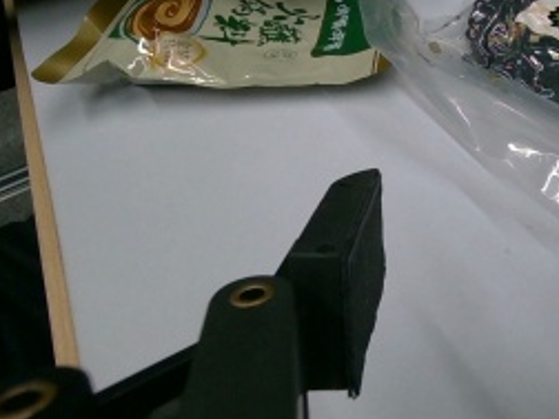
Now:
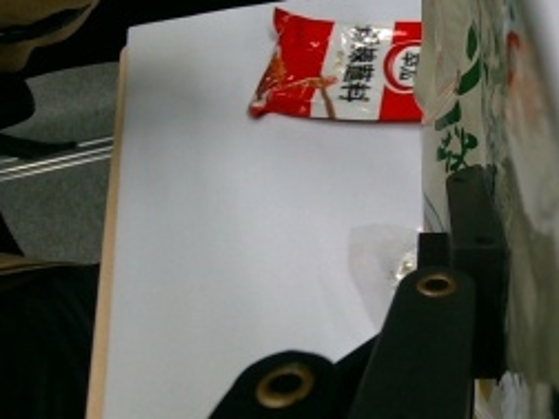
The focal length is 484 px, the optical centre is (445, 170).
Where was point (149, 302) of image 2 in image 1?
[103, 173]
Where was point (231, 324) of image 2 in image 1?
[224, 167]
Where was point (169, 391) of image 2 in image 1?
[159, 252]
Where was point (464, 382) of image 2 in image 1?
on the gripper
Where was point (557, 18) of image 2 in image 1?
out of view
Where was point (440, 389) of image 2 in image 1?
on the gripper
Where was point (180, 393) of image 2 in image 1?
[175, 250]
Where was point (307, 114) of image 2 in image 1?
out of view
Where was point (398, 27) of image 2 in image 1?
out of view
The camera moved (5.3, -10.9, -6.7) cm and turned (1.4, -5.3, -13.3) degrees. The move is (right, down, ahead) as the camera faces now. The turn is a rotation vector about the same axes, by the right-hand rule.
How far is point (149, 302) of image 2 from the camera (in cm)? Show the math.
In image 1: (103, 173)
Lens distortion: small
Without the rotation = (103, 173) rotated by (-1.4, 5.3, 13.3) degrees = (173, 115)
Shift in y = 115 - 302 = -187 px
Pixels from centre = 115 - 170 = -55 px
Depth = (focal length * move down - pixels from centre * move ahead) / shift = (484 * (-10.9) - (-55) * (-6.7)) / (-187) = (-5275.6 - 368.5) / (-187) = -5644.1 / (-187) = 30.2 cm
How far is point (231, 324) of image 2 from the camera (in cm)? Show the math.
In image 1: (224, 167)
Lens distortion: small
Without the rotation = (224, 167) rotated by (-1.4, 5.3, 13.3) degrees = (281, 135)
Shift in y = 135 - 324 = -189 px
Pixels from centre = 135 - 170 = -35 px
Depth = (focal length * move down - pixels from centre * move ahead) / shift = (484 * (-10.9) - (-35) * (-6.7)) / (-189) = (-5275.6 - 234.5) / (-189) = -5510.1 / (-189) = 29.2 cm
